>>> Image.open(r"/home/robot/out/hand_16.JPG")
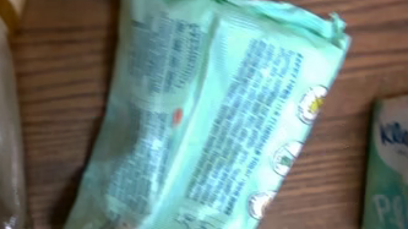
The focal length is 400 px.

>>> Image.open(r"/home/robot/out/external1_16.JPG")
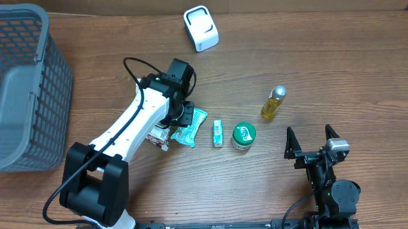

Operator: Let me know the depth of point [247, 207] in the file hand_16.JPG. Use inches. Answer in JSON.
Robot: {"value_in": 5.6}
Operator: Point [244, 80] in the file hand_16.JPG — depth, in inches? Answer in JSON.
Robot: {"value_in": 5.1}
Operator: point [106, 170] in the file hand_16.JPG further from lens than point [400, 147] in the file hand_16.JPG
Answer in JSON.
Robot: {"value": false}
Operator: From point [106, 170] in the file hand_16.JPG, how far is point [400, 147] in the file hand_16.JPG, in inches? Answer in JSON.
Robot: {"value_in": 4.3}
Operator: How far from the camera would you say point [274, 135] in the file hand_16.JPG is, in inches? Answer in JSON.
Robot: {"value_in": 5.4}
